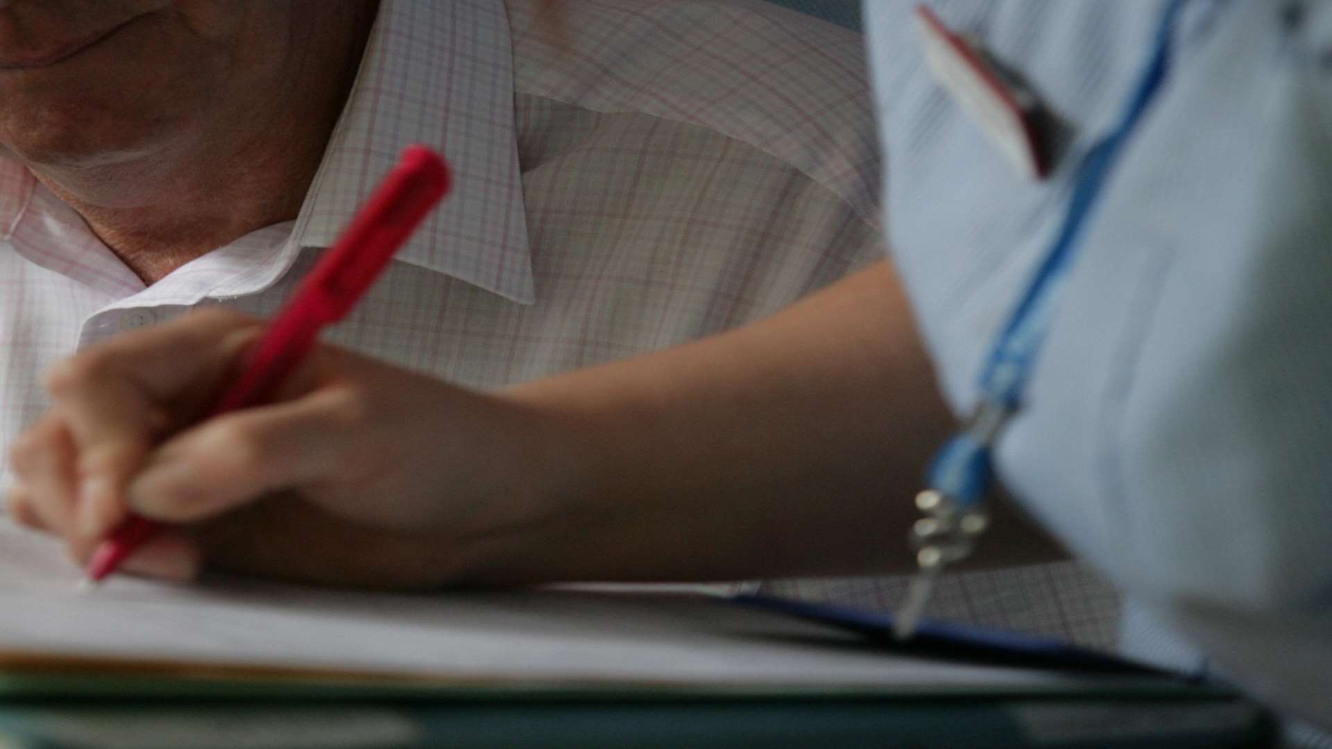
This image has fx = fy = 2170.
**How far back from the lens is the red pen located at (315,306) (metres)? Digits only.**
0.53

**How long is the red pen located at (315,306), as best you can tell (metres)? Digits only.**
0.14

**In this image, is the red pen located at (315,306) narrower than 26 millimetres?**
yes

